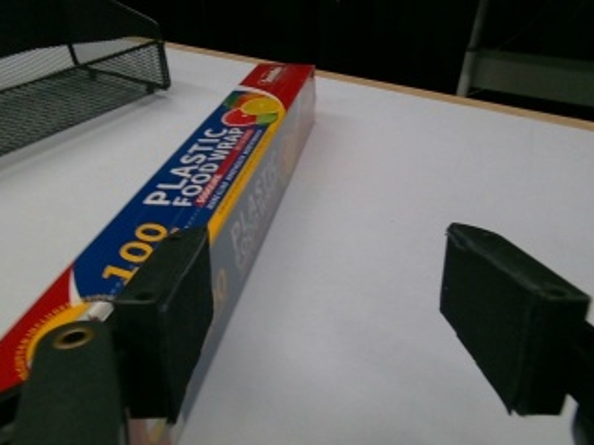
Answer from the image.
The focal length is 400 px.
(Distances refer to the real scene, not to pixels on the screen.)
Distance between point (x=143, y=130) and point (x=357, y=151) please
Roughly is fine. Reply in plain English. The vector from point (x=143, y=130) to point (x=357, y=151) has a length of 20 centimeters.
Find any box and give the pixel. (x=206, y=175)
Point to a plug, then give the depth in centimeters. No plug in view, so I can't say.
